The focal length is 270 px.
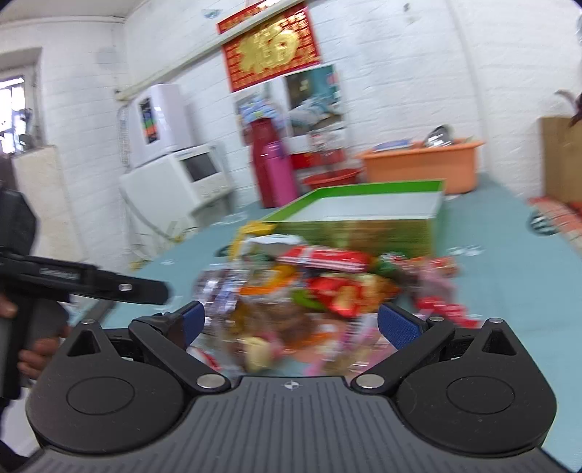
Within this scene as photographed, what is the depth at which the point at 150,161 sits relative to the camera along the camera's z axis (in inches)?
35.11

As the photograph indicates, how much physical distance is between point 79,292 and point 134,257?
1.125 m

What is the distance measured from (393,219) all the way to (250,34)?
0.870 m

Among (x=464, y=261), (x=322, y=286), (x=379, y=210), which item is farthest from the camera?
(x=379, y=210)

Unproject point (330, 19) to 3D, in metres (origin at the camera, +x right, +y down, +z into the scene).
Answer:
(0.120, -0.681, 0.648)

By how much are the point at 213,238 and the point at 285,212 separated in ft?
0.884

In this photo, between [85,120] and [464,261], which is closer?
[464,261]

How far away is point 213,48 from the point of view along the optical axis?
0.811m

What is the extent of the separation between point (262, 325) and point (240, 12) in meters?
1.030

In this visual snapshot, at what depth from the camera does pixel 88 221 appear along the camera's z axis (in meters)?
0.899

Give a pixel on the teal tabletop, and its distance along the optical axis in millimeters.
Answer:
[509,277], 227 millimeters

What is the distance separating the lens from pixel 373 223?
313 millimetres

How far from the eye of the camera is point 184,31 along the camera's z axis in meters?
0.833

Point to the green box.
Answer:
(364, 218)

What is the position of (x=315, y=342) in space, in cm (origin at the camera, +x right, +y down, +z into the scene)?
(2.1, 9.9, 23.8)

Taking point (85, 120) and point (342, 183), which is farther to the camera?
point (85, 120)

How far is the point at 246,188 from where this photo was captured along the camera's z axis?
3.341 ft

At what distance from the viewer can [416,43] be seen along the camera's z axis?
23.08 inches

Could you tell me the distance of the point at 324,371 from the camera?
188 mm
